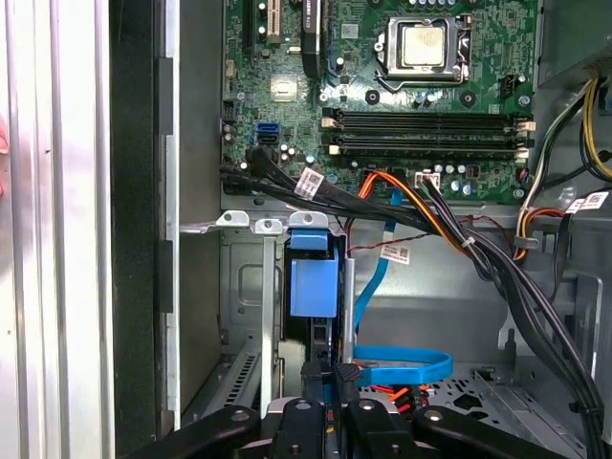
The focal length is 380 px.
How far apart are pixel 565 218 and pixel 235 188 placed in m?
0.236

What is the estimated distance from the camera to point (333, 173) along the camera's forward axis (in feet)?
1.004

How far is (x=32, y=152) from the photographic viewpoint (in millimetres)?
340

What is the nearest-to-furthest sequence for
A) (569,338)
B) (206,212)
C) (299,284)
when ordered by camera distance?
(299,284), (569,338), (206,212)

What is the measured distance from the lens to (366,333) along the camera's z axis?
33.6cm

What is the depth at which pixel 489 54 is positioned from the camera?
29.7cm

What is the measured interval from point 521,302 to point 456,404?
0.109 metres

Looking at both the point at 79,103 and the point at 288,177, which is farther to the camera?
the point at 79,103

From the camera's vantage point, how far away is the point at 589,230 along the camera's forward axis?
22.9cm

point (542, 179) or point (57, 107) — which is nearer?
point (542, 179)

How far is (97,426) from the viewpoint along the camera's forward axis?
1.154ft

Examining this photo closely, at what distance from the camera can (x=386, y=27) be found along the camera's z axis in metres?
0.298

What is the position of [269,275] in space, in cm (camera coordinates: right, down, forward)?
(-1.6, 1.9, 17.7)

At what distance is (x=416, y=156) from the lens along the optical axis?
296 millimetres

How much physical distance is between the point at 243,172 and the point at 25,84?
0.221 m

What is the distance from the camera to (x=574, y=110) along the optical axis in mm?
286

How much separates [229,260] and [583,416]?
262mm

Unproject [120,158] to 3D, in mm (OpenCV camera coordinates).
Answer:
(-76, -32, 157)

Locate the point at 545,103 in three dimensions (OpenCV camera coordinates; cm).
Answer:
(19.8, -10.8, 30.7)

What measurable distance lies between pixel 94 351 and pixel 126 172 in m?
0.263

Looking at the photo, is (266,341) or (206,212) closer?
(266,341)

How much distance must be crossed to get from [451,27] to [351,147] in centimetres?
12.4

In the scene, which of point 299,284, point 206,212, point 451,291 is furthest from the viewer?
point 451,291
